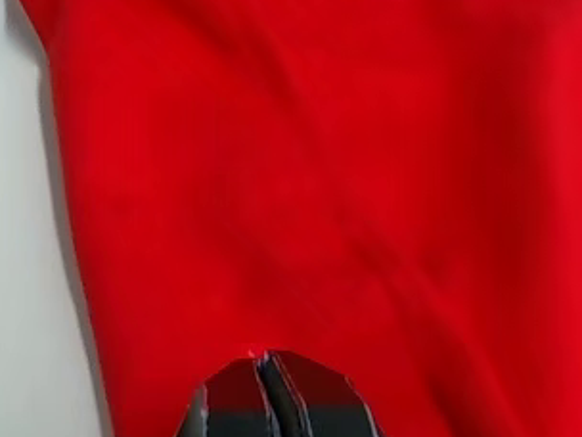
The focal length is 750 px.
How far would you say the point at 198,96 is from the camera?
0.519ft

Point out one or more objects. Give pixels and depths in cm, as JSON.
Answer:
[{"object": "cloth", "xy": [267, 265], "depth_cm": 12.1}]

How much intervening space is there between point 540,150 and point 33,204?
9.4 cm

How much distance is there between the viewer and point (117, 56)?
0.162m

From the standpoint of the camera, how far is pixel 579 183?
14.2cm

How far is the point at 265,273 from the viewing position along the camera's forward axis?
11.9 cm

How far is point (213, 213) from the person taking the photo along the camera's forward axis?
0.131 m

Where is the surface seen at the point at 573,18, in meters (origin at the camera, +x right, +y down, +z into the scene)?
(0.064, -0.045, 0.185)

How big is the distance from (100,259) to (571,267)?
77 mm

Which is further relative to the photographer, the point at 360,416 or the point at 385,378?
the point at 385,378

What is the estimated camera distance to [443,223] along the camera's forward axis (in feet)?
0.446

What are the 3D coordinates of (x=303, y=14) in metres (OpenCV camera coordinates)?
(0.003, -0.047, 0.183)

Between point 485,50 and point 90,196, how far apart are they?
0.094m

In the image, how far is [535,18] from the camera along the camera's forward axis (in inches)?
7.17

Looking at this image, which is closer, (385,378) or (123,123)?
(385,378)

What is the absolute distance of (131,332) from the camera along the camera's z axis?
115mm

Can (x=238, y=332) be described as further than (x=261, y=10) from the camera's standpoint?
No

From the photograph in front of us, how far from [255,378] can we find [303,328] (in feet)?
0.101
